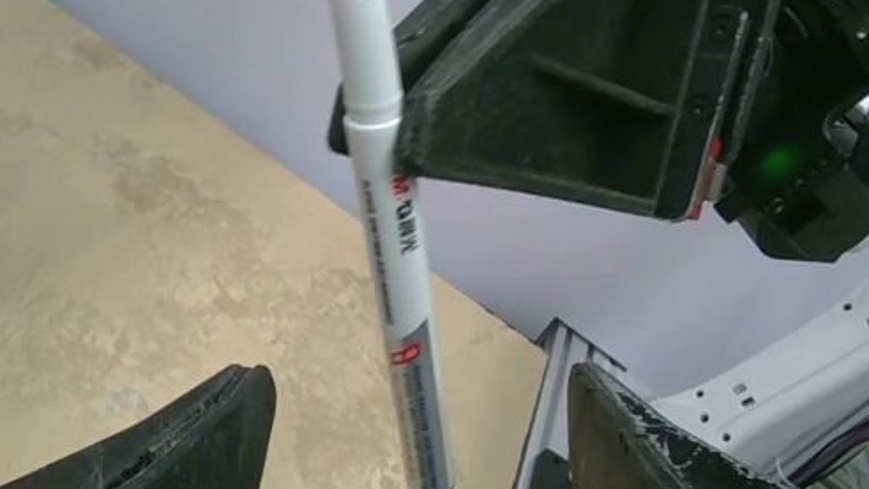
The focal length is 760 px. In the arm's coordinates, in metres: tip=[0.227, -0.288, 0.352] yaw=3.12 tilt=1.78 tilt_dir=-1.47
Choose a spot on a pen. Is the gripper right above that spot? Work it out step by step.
Pen: at (359, 2)
Where the gripper would land: (418, 376)
Gap right in the image ≈ -0.041 m
Gap up in the image ≈ -0.004 m
Image right, in the arm's axes = (cos(yaw), sin(yaw)) = (cos(3.12), sin(3.12)) = (-1.000, 0.022)
Image up, in the arm's axes = (-sin(yaw), cos(yaw)) = (-0.022, -1.000)
Move = gap right × image right + gap up × image up = -0.041 × (-1.000, 0.022) + (-0.004) × (-0.022, -1.000) = (0.041, 0.003) m
New position = tip + move = (0.227, -0.288) + (0.041, 0.003) = (0.268, -0.285) m
Length of the move = √(0.041² + 0.003²) = 0.041 m
Lined up (within 0.02 m)? 0.041 ≥ 0.02, so no
